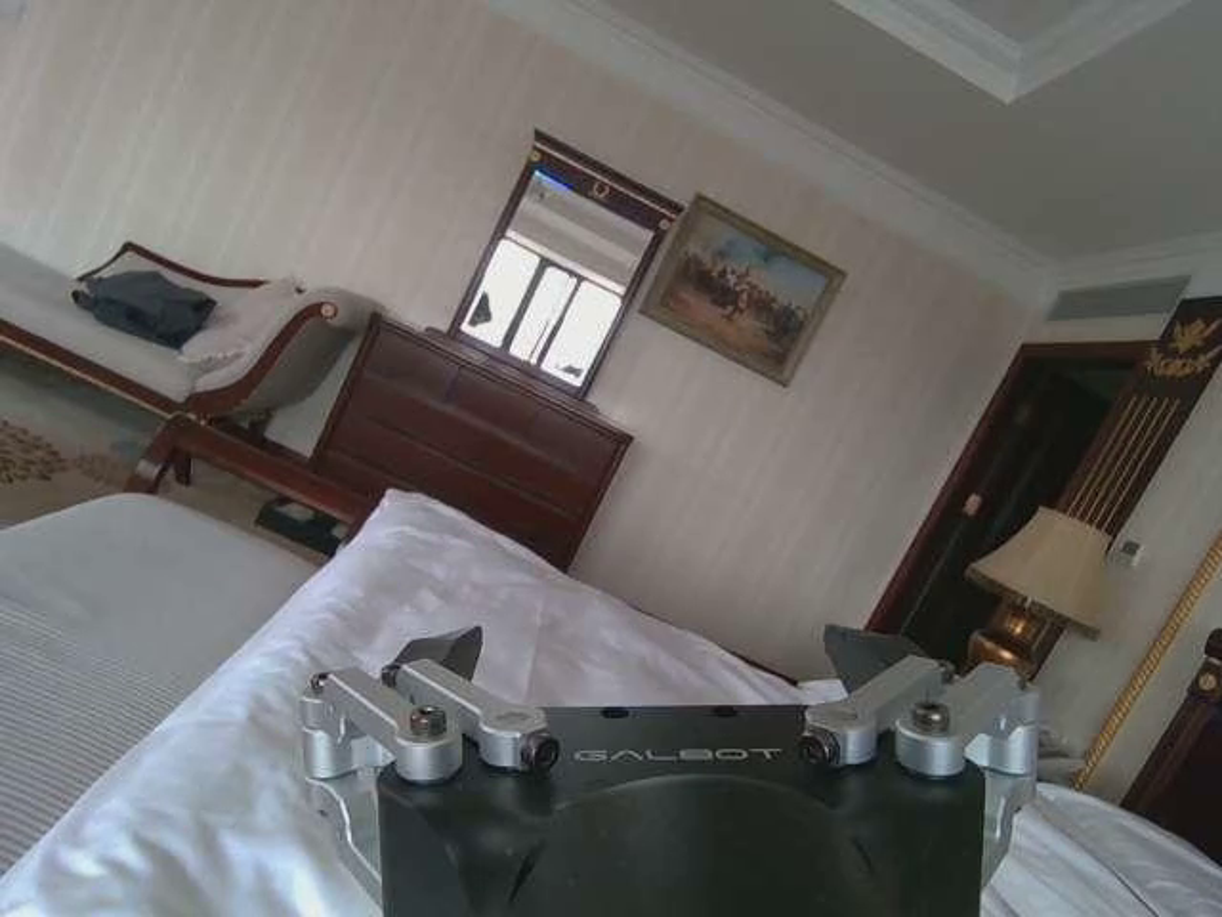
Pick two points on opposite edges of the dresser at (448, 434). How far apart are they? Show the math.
True span ~ 113.3 cm
Opposite edges: (344, 388), (600, 501)
Span in the image = sqrt((600 - 344)**2 + (501 - 388)**2) = 280 px
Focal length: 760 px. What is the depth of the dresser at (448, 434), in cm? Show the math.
Distance = focal length * true span / span in the image = 760 * 113.3 / 280 = 307.5 cm
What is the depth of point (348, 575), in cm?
117.1
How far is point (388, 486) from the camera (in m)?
3.084
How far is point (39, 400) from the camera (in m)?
2.822
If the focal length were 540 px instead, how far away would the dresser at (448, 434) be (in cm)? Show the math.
Distance = focal length * true span / span in the image = 540 * 113.3 / 280 = 218.5 cm
